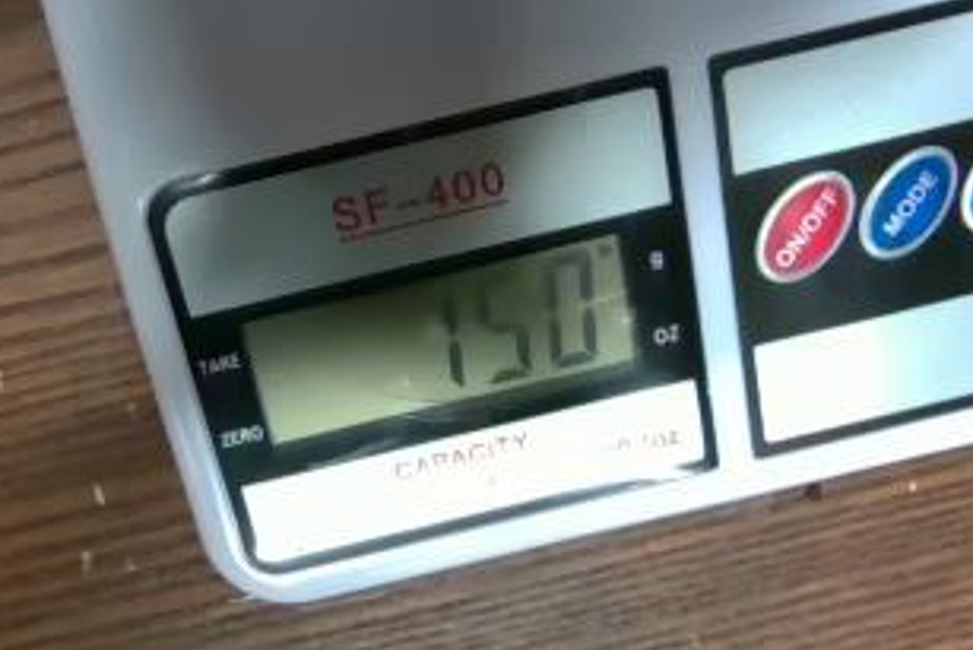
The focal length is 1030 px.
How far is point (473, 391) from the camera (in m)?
0.142
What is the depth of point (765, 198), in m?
0.136
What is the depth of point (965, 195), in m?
0.138
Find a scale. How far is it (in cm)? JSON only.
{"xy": [619, 239], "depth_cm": 13.7}
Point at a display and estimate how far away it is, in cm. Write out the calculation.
Position in the image: (505, 328)
Edges: (258, 387), (625, 298)
Size in the image = sqrt((625 - 258)^2 + (387 - 298)^2) = 378 px
Real size ≈ 5.1 cm
Distance = focal length * real size / size in the image = 1030 * 5.1 / 378 = 13.9 cm
